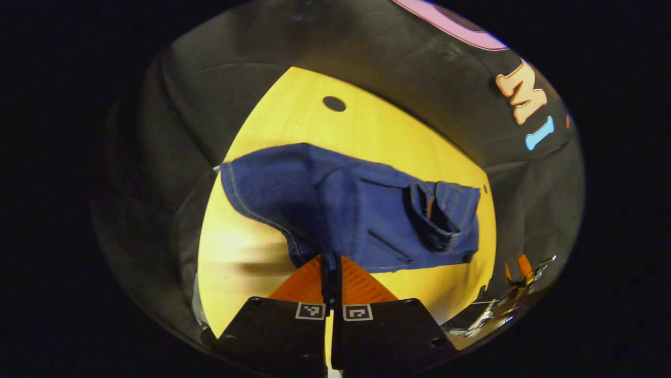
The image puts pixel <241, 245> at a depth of 16 centimetres.
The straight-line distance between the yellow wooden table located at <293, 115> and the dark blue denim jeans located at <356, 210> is 20 centimetres.
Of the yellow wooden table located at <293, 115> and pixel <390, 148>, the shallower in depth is the yellow wooden table located at <293, 115>.
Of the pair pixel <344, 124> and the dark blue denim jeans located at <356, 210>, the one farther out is pixel <344, 124>.
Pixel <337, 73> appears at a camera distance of 32 centimetres.
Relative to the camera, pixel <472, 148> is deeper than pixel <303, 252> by 34 centimetres.
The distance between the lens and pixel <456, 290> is 30 centimetres.
